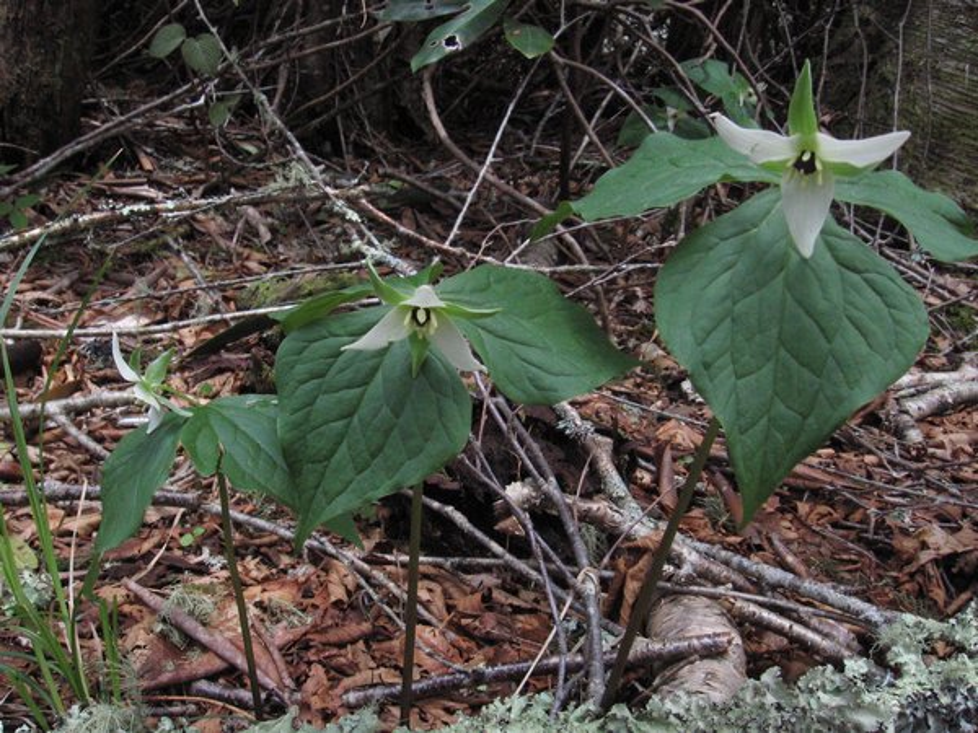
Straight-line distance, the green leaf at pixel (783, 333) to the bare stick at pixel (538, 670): 393 millimetres.
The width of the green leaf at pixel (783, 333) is 121 millimetres.
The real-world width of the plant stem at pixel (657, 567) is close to 6 millimetres.
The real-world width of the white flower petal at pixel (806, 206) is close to 23 millimetres.
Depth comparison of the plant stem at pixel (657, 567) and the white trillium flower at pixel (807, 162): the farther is the plant stem.
